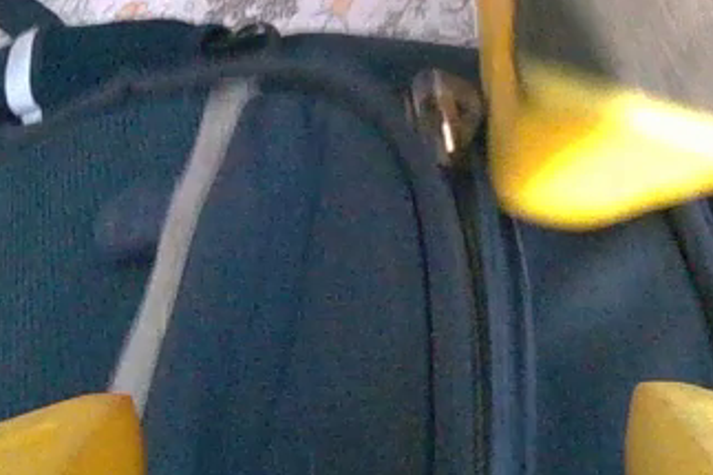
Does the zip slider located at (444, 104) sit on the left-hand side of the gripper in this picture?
No
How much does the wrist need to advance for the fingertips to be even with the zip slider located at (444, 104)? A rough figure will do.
Around 2in
